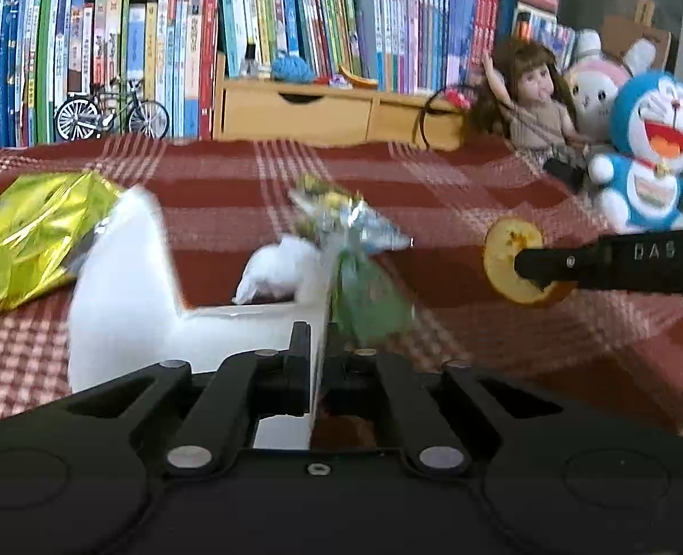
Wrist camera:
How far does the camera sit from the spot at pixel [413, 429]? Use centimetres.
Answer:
Around 7.0 cm.
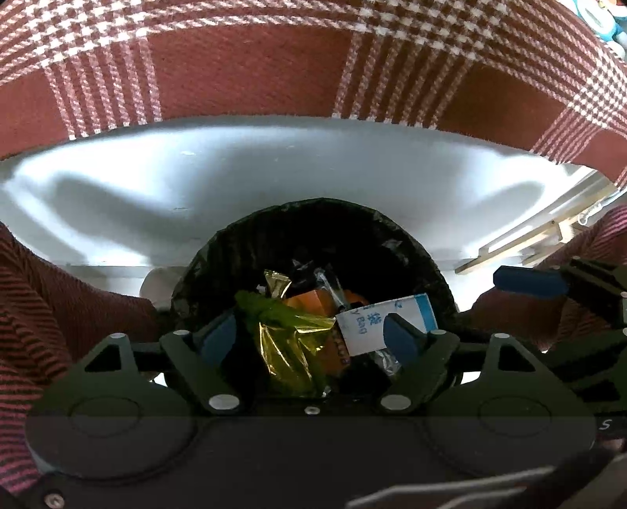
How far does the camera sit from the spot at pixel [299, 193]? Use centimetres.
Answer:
Around 38.7 cm.
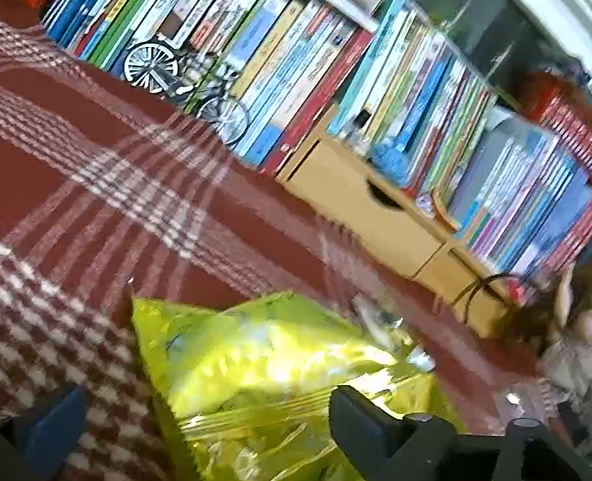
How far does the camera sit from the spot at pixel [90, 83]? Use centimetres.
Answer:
Around 42.9 cm.
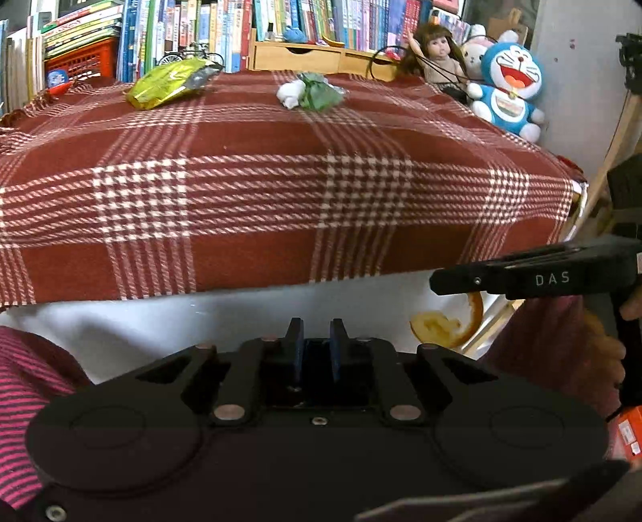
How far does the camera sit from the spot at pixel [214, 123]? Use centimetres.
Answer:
Around 28.1 cm.
